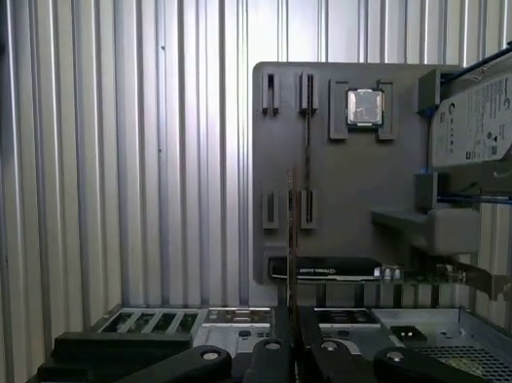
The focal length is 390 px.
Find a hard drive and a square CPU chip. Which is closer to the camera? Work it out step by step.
Hard drive: at (498, 139), depth: about 27.0 cm
Square CPU chip: at (364, 103), depth: about 35.7 cm
Comparison: 27.0 < 35.7
Answer: hard drive
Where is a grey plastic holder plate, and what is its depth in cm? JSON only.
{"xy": [364, 169], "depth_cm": 37.3}
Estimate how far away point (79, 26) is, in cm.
36.2
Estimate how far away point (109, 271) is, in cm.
38.1
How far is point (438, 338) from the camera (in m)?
0.346
